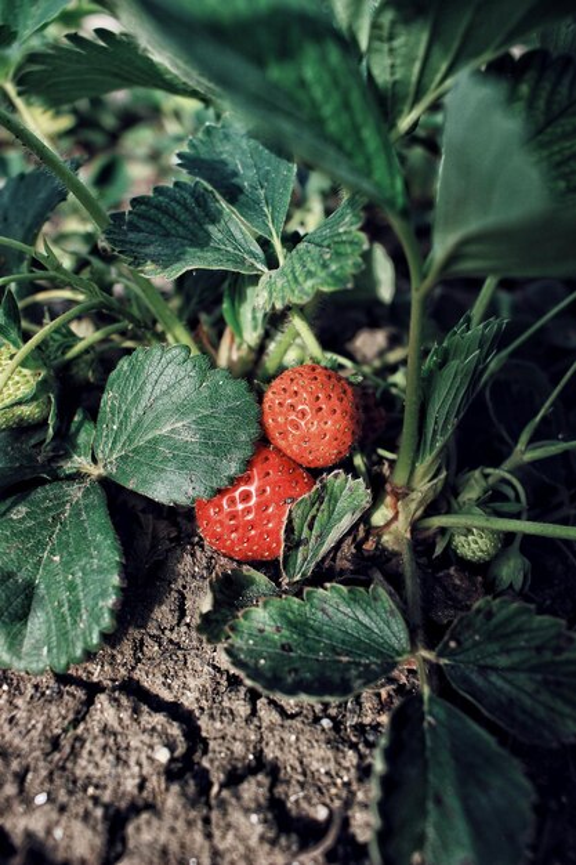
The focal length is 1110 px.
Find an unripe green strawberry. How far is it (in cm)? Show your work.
Position in the image: (475, 545)
Edge pixels: (450, 543), (500, 545)
Span in pixels = sqrt((500 - 450)^2 + (545 - 543)^2) = 50 px
True span: about 1.2 cm
Distance from the camera = focal length * true span / span in pixels = 1110 * 1.2 / 50 = 26.6 cm
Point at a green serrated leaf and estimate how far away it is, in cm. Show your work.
Position in the image: (319, 641)
Edge pixels: (227, 652), (406, 632)
Span in pixels = sqrt((406 - 227)^2 + (652 - 632)^2) = 180 px
True span: about 4.1 cm
Distance from the camera = focal length * true span / span in pixels = 1110 * 4.1 / 180 = 25.3 cm
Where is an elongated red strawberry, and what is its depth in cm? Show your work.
Position in the image: (253, 507)
Edge pixels: (218, 550), (293, 460)
Span in pixels = sqrt((293 - 218)^2 + (550 - 460)^2) = 117 px
True span: about 2.9 cm
Distance from the camera = focal length * true span / span in pixels = 1110 * 2.9 / 117 = 27.5 cm
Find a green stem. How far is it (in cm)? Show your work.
Position in the image: (413, 353)
Edge pixels: (405, 485), (410, 225)
Span in pixels = sqrt((410 - 405)^2 + (485 - 225)^2) = 260 px
True span: about 5.9 cm
Distance from the camera = focal length * true span / span in pixels = 1110 * 5.9 / 260 = 25.2 cm
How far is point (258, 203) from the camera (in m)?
0.274
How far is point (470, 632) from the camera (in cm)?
24.8
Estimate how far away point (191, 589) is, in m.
0.286
